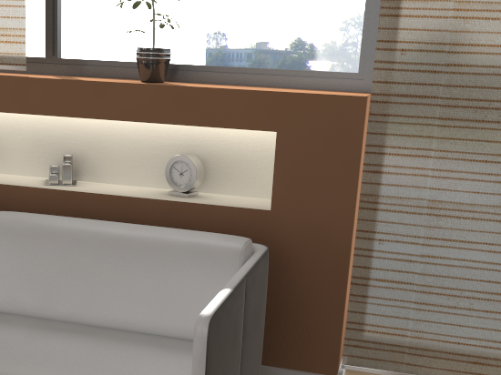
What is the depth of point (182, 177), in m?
3.444
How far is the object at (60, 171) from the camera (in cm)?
365.9
